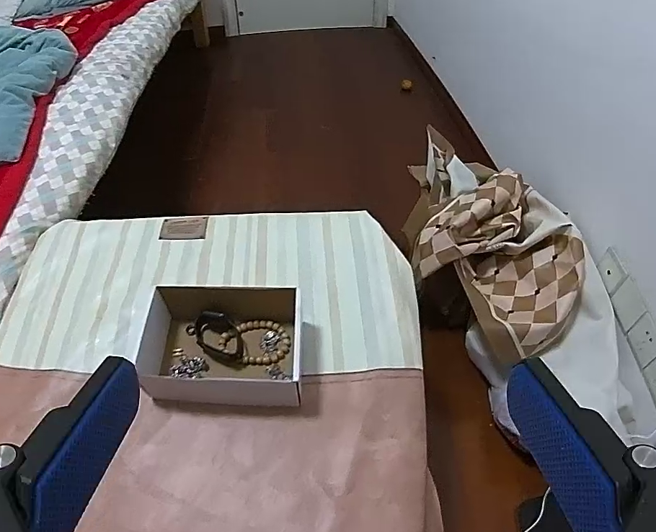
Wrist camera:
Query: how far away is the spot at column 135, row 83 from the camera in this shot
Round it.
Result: 1.07 m.
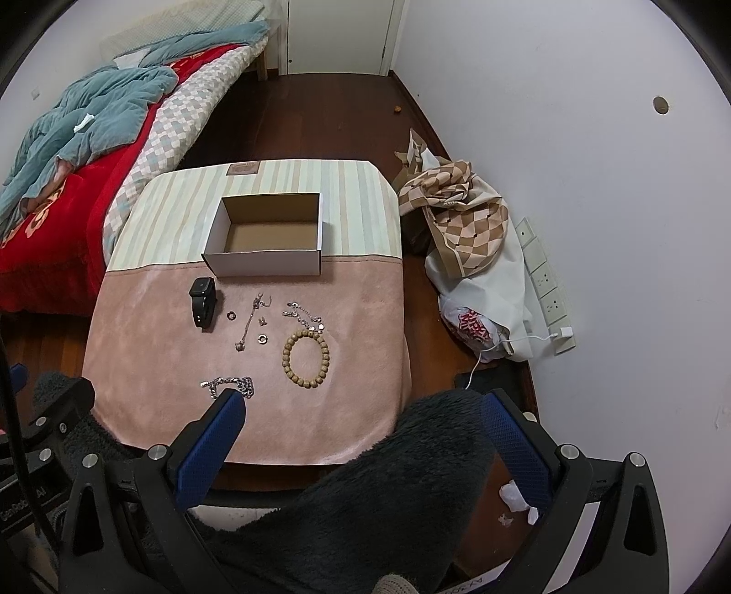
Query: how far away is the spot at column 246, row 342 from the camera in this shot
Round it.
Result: 0.39 m.
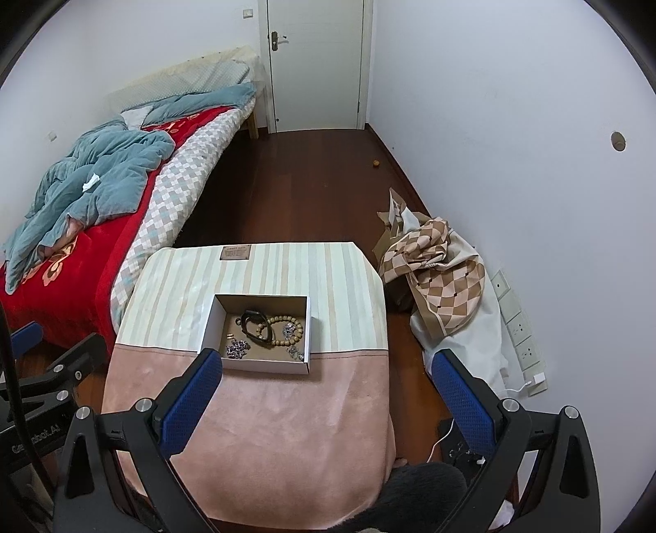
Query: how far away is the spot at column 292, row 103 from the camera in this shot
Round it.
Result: 1.92 m.
